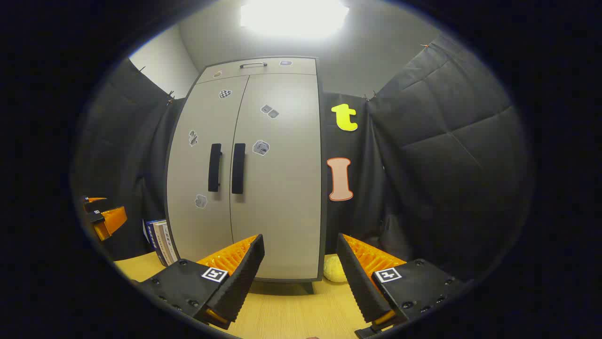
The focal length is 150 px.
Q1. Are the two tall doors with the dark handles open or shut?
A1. Both of the tall doors are shut.

Q2. How far into the scene is the spot at pixel 251,229, counting from the camera?
A2. About 370 millimeters

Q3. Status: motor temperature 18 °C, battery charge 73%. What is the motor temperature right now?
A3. The motor temperature is 18 °C.

Q4. Estimate the distance from the camera to the cabinet @ 282,212.
A4. About 382 millimeters

Q5. What is the Euclidean distance between the spot at pixel 333,281 and the cabinet @ 282,212?
A5. About 583 millimeters

Q6. Let me know the depth of the spot at pixel 242,229.
A6. About 367 millimeters

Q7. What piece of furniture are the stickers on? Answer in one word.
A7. Cabinet

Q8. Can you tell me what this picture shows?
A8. A pale two-door cabinet with stickers and dark handles stands on a light wooden floor, with dark fabric hung around it, yellow and pink shapes on the fabric, and black and orange grippers in front.

